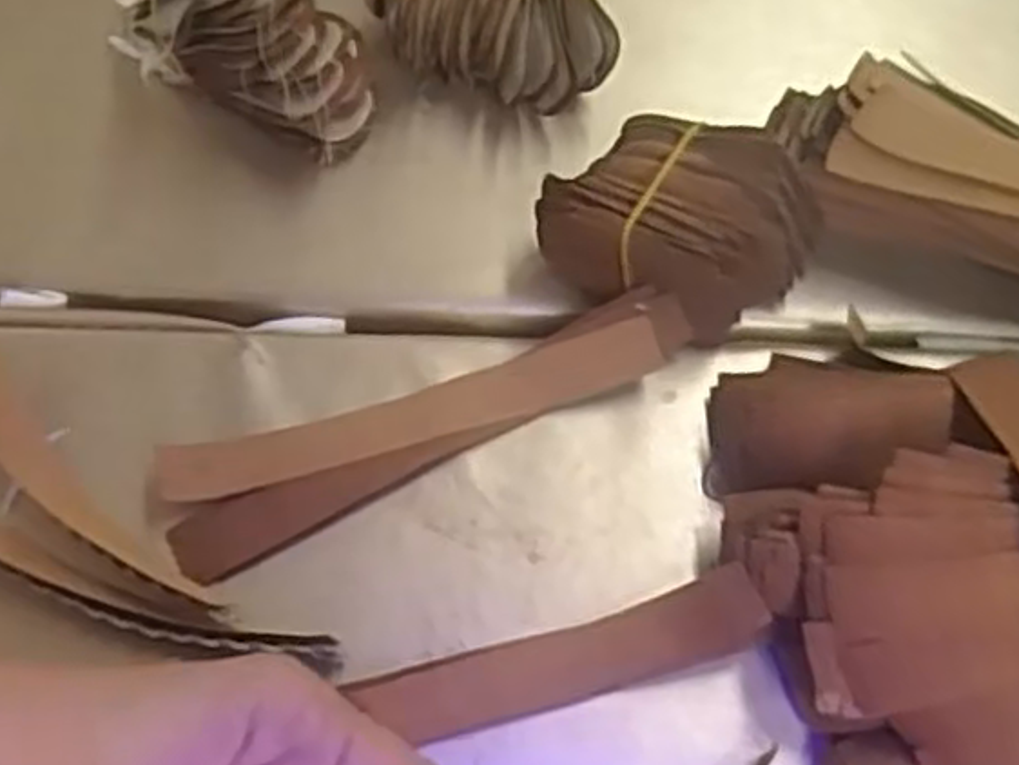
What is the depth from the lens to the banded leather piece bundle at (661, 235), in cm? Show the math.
Edge pixels: (536, 228), (819, 228)
Actual size across the line of sight ~ 9.6 cm
Size in pixels = 819 - 536 = 283 px
Focal length ~ 1220 px
Distance from the camera = focal length * actual size / size in pixels = 1220 * 9.6 / 283 = 41.4 cm
